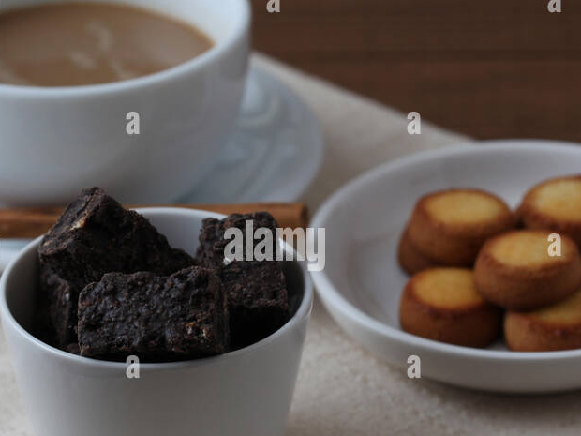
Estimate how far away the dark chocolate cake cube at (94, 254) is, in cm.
56.4
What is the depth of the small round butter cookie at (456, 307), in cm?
62.0
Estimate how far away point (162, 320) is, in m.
0.542
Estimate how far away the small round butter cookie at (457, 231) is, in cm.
63.7
